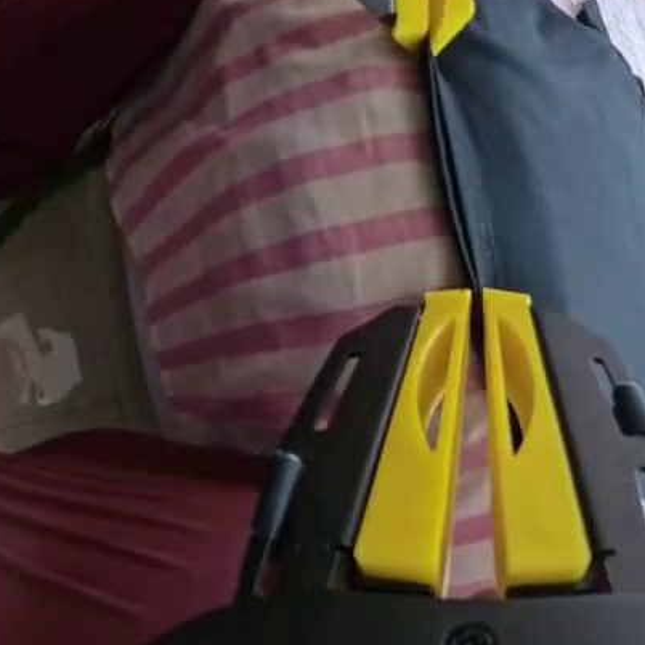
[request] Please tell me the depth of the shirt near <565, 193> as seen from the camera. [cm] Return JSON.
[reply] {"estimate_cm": 29.3}
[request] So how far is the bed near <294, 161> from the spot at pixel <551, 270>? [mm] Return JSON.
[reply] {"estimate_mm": 163}
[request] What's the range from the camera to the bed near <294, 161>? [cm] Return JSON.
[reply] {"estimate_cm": 22.4}
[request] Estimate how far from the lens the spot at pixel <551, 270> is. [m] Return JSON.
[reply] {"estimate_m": 0.247}
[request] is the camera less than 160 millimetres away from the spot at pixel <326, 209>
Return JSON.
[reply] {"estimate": false}
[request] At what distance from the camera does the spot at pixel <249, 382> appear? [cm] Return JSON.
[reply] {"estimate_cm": 26.4}
